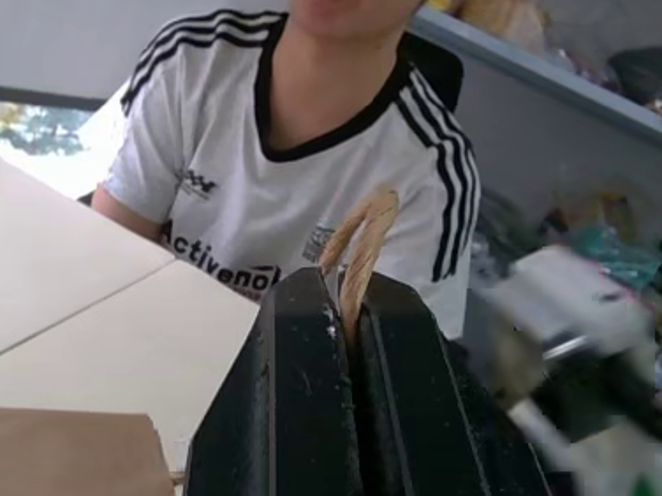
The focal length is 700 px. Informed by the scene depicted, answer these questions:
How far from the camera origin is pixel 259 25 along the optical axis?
31.50 inches

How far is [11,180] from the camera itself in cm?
69.9

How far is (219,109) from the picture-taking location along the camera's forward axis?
2.614ft

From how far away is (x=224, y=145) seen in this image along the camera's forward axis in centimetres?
80.2

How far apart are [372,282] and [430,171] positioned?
68.0cm

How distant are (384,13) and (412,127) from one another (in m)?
0.128

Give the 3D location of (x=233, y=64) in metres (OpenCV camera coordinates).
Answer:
(-0.113, -0.214, 0.795)

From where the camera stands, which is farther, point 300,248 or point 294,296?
point 300,248

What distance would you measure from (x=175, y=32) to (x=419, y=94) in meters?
0.293

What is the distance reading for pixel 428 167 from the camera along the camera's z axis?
0.752 meters

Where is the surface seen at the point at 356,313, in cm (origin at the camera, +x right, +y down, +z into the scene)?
(0.3, 0.7, 8.0)

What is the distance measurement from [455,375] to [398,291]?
0.047 ft

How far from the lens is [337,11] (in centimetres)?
68.1

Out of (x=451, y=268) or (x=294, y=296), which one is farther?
(x=451, y=268)

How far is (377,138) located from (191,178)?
0.225 meters

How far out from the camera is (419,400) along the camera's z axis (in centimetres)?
6.7

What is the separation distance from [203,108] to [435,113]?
263 millimetres

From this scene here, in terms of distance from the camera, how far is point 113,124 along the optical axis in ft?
2.670

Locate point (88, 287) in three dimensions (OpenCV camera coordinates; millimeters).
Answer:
(-199, 32, 555)

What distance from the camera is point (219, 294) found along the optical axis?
718 mm
